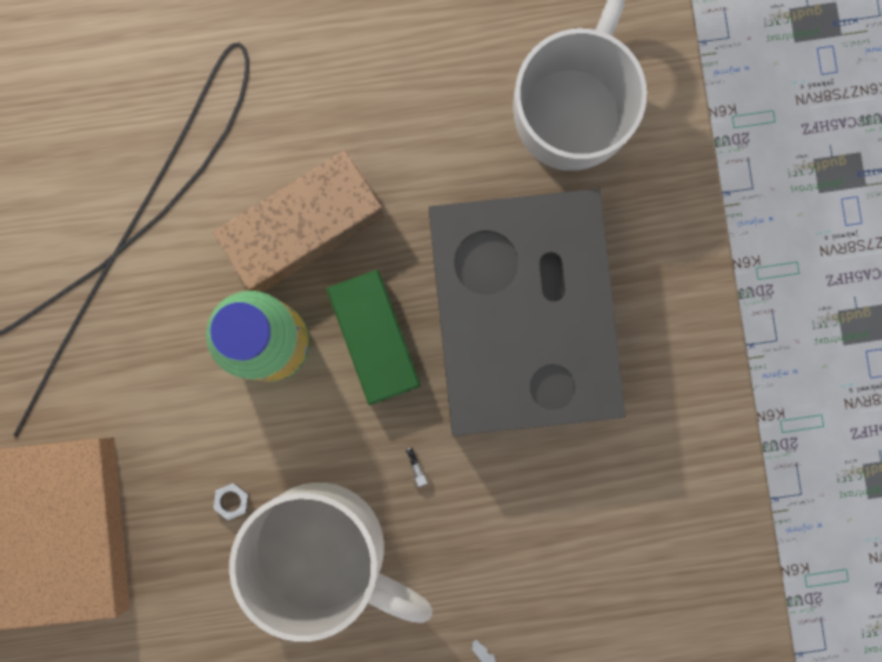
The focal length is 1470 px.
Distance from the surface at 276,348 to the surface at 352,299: 10.0cm
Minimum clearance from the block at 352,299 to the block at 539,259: 1.5cm
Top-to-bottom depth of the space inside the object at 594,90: 7.2cm
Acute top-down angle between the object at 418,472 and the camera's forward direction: 24°
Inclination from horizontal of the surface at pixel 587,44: 89°
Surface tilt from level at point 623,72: 88°
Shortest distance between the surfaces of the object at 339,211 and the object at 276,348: 0.6cm
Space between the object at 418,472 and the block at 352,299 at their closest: 3.2cm
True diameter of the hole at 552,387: 2.6cm
